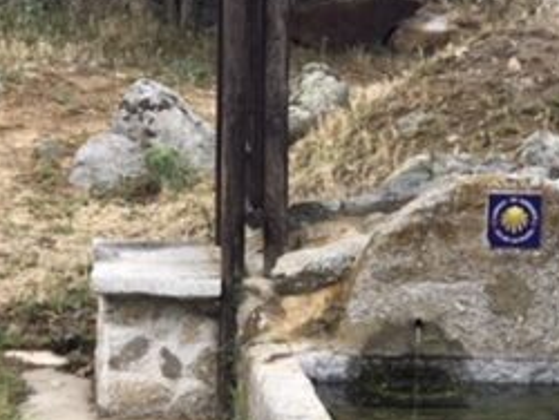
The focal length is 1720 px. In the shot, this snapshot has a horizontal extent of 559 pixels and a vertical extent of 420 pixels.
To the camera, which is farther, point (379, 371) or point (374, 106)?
point (374, 106)

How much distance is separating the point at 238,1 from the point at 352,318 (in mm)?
1407

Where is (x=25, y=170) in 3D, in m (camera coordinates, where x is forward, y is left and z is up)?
(10.54, 1.56, 0.24)

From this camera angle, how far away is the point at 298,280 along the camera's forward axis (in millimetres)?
6556

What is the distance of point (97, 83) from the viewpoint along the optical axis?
12451mm

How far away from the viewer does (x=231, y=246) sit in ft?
22.0

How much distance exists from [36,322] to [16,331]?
0.51ft

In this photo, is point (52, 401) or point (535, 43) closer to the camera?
point (52, 401)

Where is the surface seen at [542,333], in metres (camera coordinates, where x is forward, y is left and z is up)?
(6.14, -0.93, -0.44)

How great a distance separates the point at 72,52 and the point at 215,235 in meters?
5.44

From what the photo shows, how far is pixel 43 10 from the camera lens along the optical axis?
13976 millimetres

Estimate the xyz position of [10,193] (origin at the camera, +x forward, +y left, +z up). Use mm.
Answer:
(10054, 1577, 99)

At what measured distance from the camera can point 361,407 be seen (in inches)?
228

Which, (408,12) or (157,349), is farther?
(408,12)

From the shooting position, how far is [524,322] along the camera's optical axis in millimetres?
6145

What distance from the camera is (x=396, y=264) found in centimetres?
614

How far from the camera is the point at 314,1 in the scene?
47.1 ft

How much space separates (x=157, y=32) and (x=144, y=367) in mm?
7466

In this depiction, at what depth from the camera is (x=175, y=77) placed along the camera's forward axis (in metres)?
12.8

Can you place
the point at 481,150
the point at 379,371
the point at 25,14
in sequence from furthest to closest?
the point at 25,14, the point at 481,150, the point at 379,371

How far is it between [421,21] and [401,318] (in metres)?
8.50

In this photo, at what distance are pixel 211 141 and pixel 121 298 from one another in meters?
4.08

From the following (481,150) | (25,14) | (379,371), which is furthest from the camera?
(25,14)
